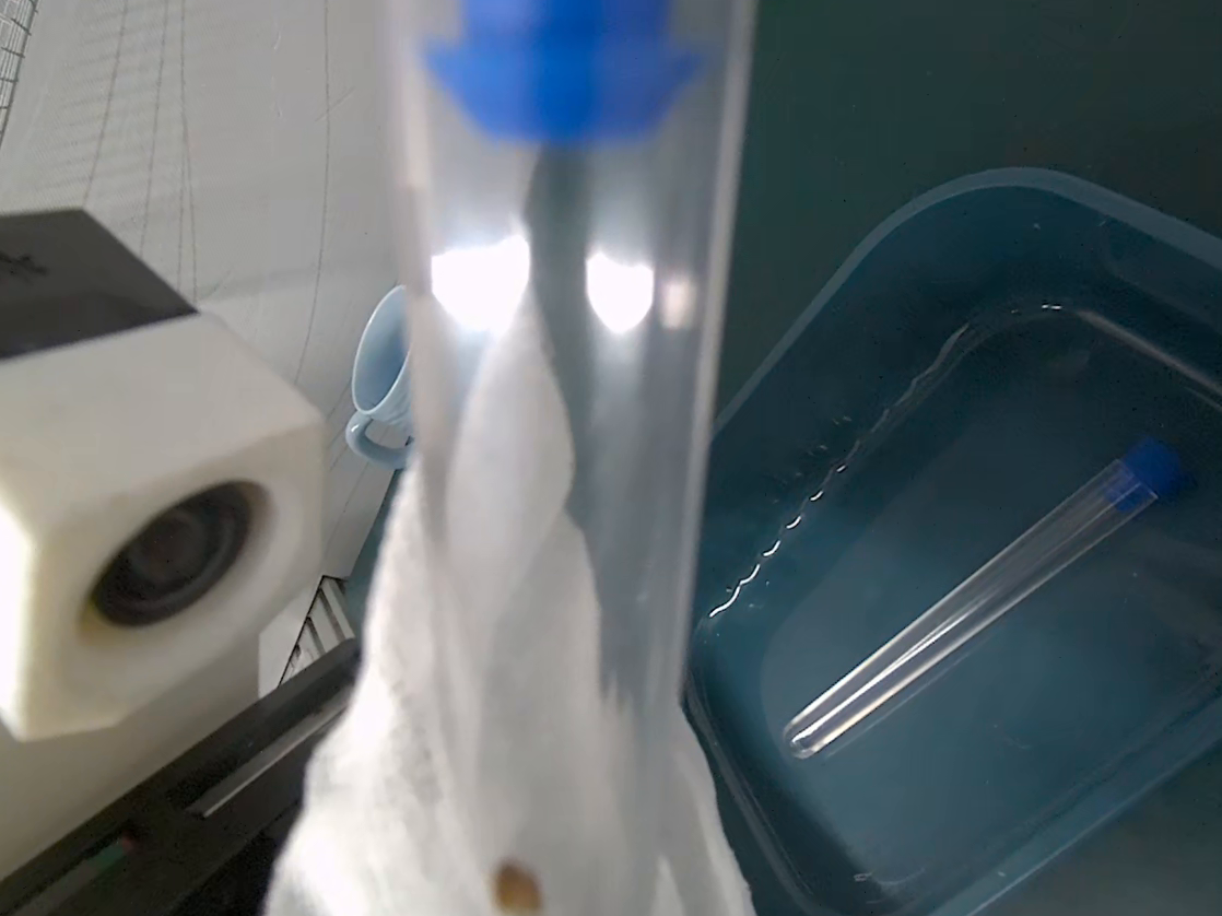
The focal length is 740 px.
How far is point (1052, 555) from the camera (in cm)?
24.7
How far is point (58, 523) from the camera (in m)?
0.062
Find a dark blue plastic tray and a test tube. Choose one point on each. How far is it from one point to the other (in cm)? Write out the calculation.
Dark blue plastic tray: pixel (1030, 326), depth ≈ 27.0 cm
Test tube: pixel (1146, 477), depth ≈ 23.0 cm
Gap across the image ≈ 5.3 cm
Depth gap = 27.0 − 23.0 = 4.0 cm
Total distance = √(gap across the image² + depth gap²) = √(5.3² + 4.0²) = 6.6 cm
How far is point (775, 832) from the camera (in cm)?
29.5
